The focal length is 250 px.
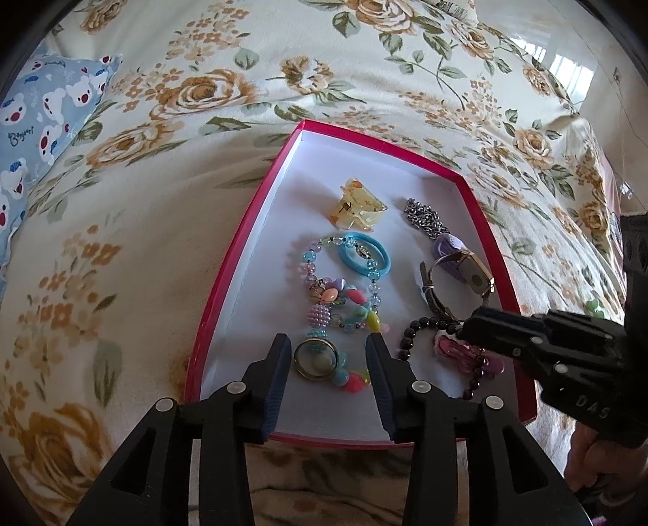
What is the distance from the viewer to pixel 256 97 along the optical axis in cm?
32.9

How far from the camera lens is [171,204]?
186mm

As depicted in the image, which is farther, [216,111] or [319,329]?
[216,111]

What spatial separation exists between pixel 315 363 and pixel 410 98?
55.9cm

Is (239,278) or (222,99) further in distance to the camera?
(222,99)

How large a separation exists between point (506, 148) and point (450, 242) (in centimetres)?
58.0

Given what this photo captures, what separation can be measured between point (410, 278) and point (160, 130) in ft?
1.276

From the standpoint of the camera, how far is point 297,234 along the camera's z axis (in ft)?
0.587

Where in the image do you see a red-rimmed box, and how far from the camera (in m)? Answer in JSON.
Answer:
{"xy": [239, 259], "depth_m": 0.137}

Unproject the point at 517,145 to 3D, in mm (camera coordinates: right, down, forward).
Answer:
(540, -376, 481)

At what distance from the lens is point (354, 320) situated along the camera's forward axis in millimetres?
141

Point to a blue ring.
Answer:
(365, 259)

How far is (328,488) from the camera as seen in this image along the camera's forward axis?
0.358 ft

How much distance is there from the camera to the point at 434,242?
0.212 metres

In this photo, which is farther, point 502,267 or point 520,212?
point 520,212

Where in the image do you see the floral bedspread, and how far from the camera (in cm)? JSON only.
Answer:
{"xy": [122, 202], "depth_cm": 17.9}

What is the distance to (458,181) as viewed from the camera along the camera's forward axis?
275mm

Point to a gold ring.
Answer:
(315, 359)

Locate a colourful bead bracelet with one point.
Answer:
(344, 300)

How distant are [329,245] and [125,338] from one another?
159 millimetres

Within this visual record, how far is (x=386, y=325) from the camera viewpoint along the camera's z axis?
14.9 centimetres

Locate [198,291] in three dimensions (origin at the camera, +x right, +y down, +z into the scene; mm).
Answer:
(-83, 9, 145)
